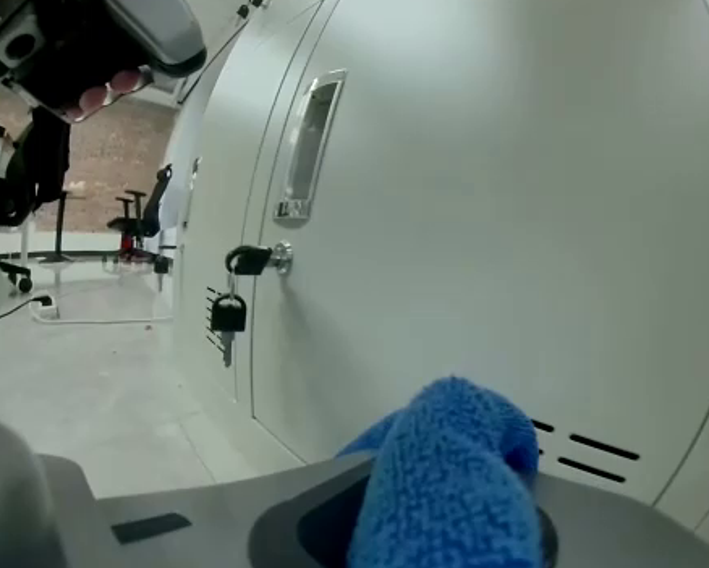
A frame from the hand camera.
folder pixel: Not in this picture
locker door position in the image: (539, 185)
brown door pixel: No brown door visible
handle pixel: (308, 146)
